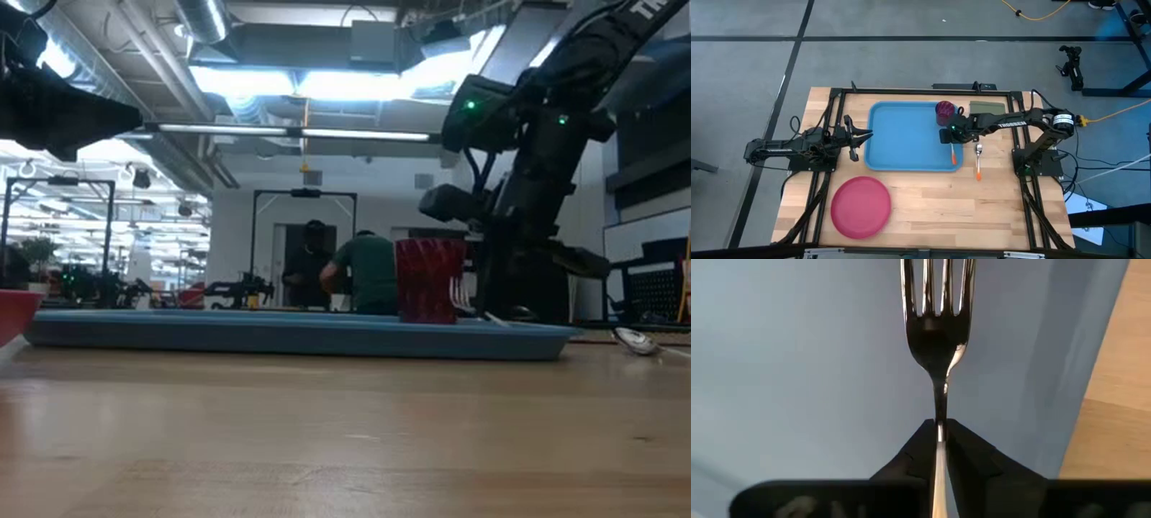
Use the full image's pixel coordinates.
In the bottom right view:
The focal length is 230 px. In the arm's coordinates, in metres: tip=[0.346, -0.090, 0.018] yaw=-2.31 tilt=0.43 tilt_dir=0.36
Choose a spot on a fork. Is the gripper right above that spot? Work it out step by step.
Fork: at (937, 331)
Where the gripper would land: (956, 414)
Offset right in the picture ≈ -0.001 m
Offset up in the picture ≈ 0.044 m
Picture right, in the arm's axes = (cos(yaw), sin(yaw)) = (cos(-2.31), sin(-2.31)) = (-0.674, -0.739)
Picture up, in the arm's axes = (-sin(yaw), cos(yaw)) = (0.739, -0.674)
Move = offset right × picture right + offset up × picture up = -0.001 × (-0.674, -0.739) + 0.044 × (0.739, -0.674) = (0.033, -0.029) m
Goal = tip + move = (0.346, -0.090) + (0.033, -0.029) = (0.379, -0.119) m
Length of the move = √(0.033² + (-0.029)²) = 0.044 m
Lined up (within 0.02 m)? 0.044 ≥ 0.02, so no
